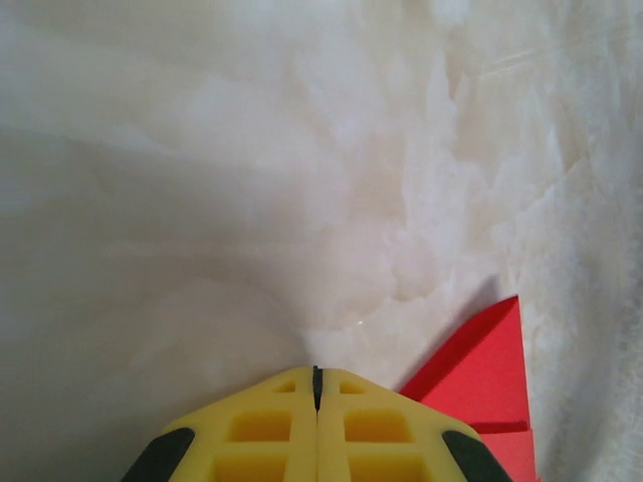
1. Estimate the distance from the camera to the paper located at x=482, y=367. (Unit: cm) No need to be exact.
around 13 cm
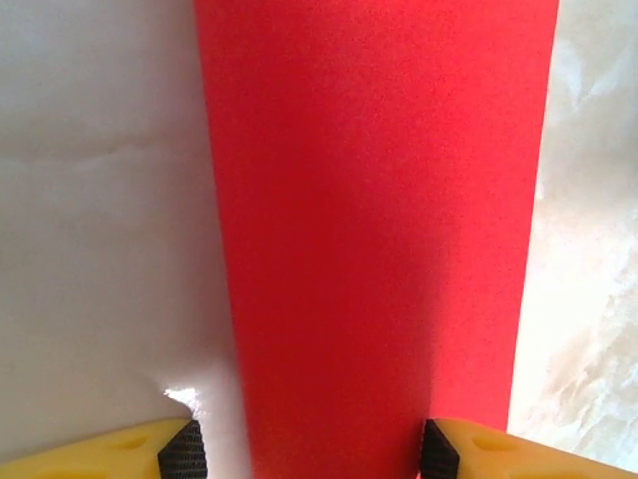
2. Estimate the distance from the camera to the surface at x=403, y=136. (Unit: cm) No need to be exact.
around 9 cm
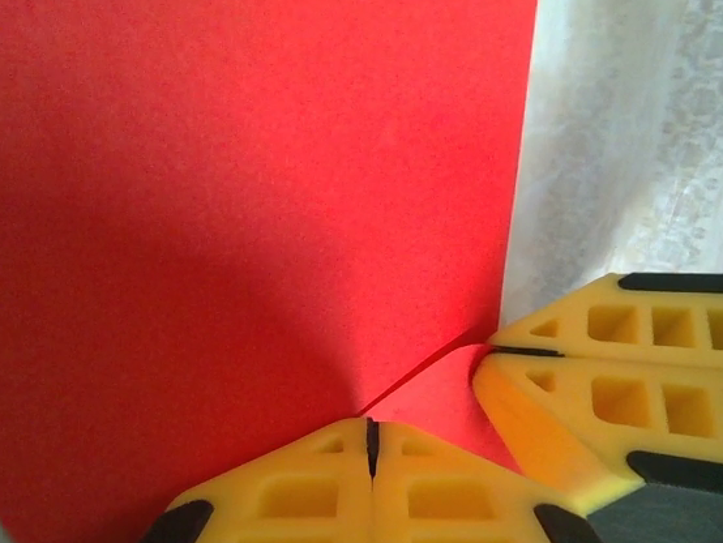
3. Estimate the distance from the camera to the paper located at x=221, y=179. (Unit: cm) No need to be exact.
around 6 cm
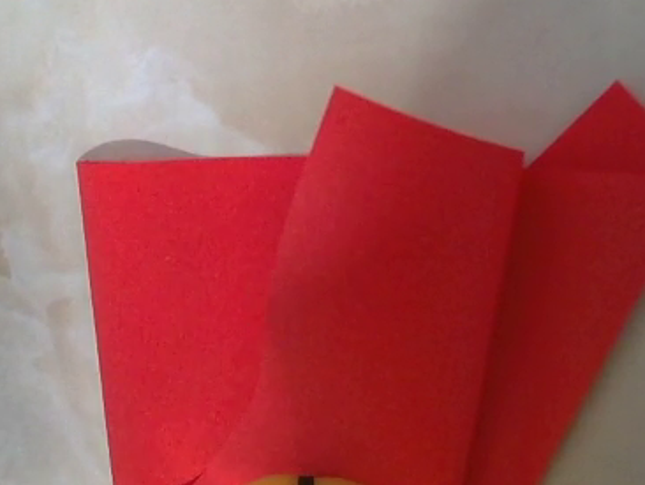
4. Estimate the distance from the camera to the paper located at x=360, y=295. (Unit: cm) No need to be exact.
around 8 cm
